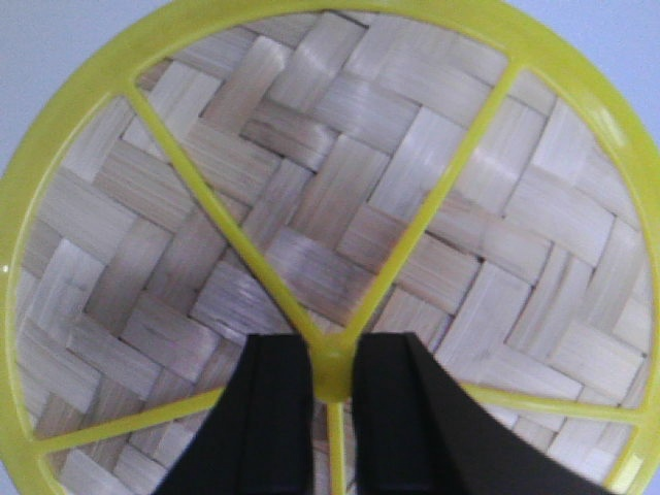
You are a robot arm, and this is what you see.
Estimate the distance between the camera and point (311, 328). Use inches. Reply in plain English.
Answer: The camera sees point (311, 328) at a depth of 4.9 inches.
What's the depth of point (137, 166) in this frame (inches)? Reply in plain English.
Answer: The camera's distance to point (137, 166) comes out to 5.4 inches.
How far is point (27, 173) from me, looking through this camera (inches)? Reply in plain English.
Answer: In camera coordinates, point (27, 173) has a depth of 5.5 inches.
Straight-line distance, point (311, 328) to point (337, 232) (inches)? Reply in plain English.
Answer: As the crow flies, point (311, 328) to point (337, 232) is 1.0 inches.
